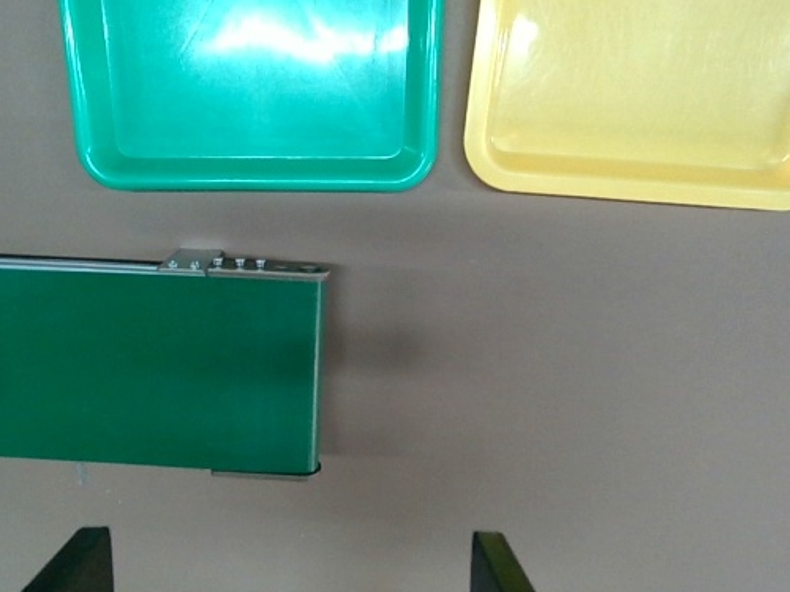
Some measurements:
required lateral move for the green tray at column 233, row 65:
left
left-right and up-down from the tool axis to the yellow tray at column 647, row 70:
9.0 inches to the right / 8.1 inches up
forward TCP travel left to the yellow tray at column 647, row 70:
11.1 inches
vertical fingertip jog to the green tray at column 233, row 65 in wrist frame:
8.3 inches up
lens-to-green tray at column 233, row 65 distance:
16.9 inches
